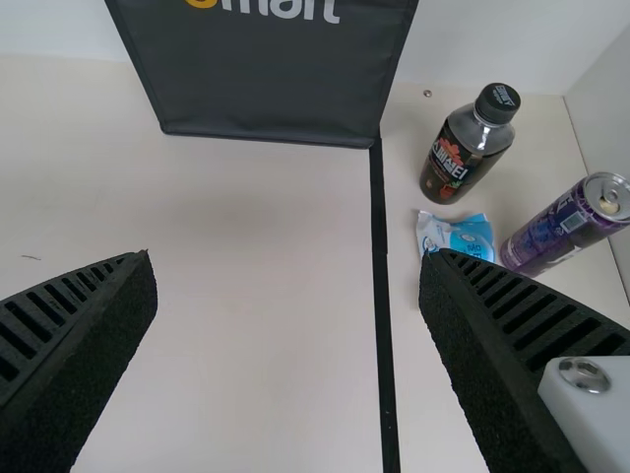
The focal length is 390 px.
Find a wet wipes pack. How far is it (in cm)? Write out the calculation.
Position in the image: (469, 236)
Edge pixels: (416, 234), (493, 238)
Span in pixels = √((493 - 416)² + (238 - 234)²) = 77 px
True span ≈ 8.8 cm
Depth = focal length · true span / span in pixels = 390 · 8.8 / 77 = 44.6 cm
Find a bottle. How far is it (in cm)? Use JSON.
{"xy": [475, 135], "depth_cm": 40.4}
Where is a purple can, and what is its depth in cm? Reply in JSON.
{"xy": [592, 211], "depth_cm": 35.0}
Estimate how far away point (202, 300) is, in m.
0.436
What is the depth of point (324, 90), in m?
0.455
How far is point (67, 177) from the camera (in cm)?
49.0
